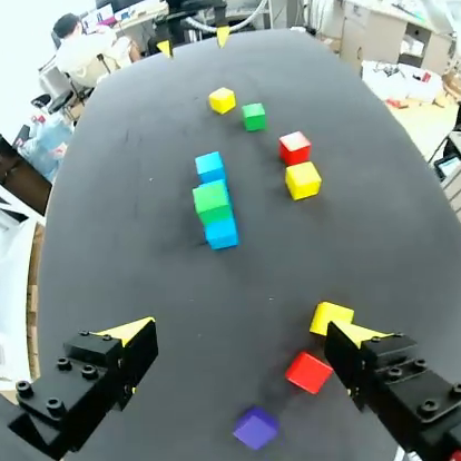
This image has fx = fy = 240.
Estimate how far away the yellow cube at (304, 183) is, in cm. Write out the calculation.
Real size ≈ 4.0 cm
Edge pixels: (298, 164), (309, 196)
Size in pixels = √((309 - 298)² + (196 - 164)²) = 34 px
Distance = focal length × real size / size in pixels = 240 × 4.0 / 34 = 28.2 cm
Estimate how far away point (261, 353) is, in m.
0.220
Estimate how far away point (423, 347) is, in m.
0.188
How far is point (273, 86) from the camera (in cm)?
38.6
